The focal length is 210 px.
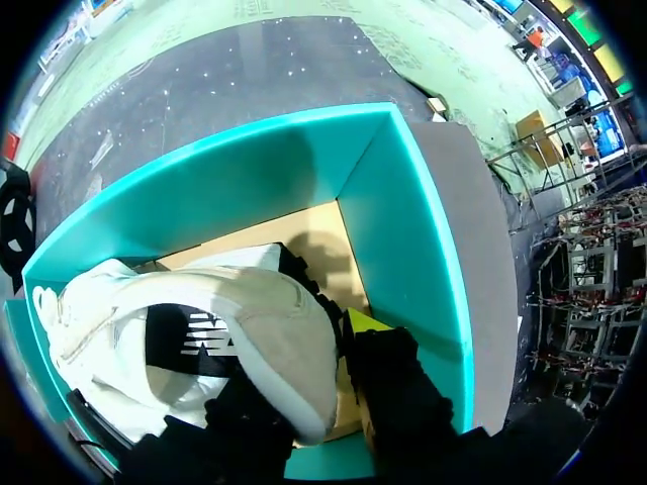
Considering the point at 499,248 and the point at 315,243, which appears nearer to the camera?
the point at 315,243

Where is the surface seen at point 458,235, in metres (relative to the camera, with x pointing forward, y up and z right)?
(0.247, -0.004, 0.177)

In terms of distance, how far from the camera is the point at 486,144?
1.266 m

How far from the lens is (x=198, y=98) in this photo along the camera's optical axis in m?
0.993

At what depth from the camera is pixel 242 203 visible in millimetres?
137

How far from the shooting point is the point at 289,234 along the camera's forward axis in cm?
20.4

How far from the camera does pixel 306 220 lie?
8.18 inches

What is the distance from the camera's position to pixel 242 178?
10.4 centimetres

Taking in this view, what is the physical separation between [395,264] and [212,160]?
0.386 ft

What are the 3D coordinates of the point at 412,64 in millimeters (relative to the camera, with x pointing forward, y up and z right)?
(1278, 1429, 737)

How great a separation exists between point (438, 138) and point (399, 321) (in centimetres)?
26.4

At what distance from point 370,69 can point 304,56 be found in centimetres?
48.5

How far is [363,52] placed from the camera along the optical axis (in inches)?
48.29

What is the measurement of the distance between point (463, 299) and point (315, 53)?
1735 millimetres

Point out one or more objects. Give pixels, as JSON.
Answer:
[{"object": "beige shoe", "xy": [264, 334]}]

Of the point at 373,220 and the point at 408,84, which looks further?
the point at 408,84

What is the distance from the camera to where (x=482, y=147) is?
49.06 inches

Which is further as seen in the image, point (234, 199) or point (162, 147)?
point (162, 147)
